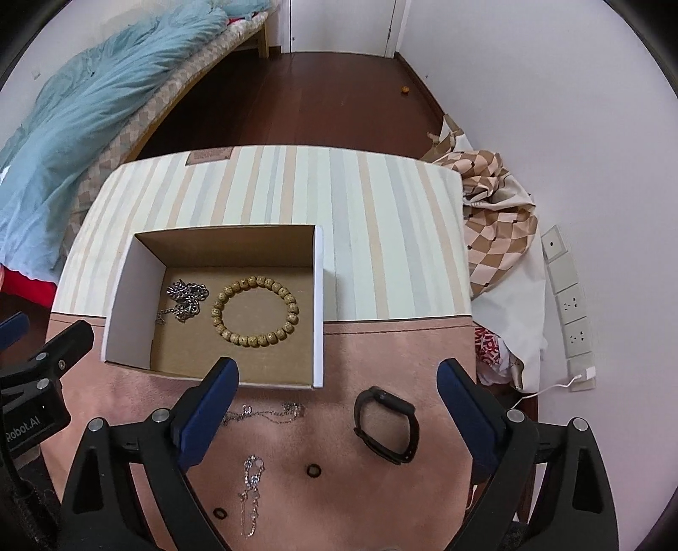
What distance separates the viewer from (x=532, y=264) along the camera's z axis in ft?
1.870

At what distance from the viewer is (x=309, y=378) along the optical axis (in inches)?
8.67

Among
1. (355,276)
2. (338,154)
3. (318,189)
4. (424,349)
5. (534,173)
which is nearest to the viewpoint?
(424,349)

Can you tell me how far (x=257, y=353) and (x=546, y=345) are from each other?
2.303 ft

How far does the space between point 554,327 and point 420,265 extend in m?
0.577

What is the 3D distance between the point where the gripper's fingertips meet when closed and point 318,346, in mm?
36

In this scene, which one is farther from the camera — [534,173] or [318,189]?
[534,173]

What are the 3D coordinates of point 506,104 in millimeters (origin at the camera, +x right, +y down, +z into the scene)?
(593, -644, 600)

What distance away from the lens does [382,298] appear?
10.01 inches

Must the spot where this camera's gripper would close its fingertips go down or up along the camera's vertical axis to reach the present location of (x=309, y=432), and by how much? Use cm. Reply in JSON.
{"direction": "down", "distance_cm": 8.9}

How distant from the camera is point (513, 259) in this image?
538mm

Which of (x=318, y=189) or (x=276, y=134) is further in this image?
(x=276, y=134)

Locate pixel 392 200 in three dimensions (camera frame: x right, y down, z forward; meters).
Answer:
(0.068, -0.108, 0.303)

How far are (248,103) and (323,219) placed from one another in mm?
1310

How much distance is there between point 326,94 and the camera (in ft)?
3.797

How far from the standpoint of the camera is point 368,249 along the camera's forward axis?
27.4 cm

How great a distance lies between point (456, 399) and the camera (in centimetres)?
8.8

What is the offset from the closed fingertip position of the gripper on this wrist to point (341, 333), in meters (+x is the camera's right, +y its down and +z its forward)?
(0.003, 0.005, 0.110)

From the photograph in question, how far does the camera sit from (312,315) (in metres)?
0.241

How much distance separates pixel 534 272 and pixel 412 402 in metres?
0.611

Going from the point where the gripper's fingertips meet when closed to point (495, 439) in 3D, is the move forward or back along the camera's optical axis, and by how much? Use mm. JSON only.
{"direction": "back", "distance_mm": 71}

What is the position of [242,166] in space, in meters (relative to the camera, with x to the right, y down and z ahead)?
(-0.128, -0.164, 0.309)

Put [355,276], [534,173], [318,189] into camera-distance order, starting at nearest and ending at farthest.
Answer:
[355,276] < [318,189] < [534,173]

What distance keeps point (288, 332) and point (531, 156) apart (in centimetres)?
84.6

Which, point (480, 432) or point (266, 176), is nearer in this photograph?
point (480, 432)

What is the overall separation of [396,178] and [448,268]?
13.9 centimetres

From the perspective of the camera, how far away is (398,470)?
19.3 cm
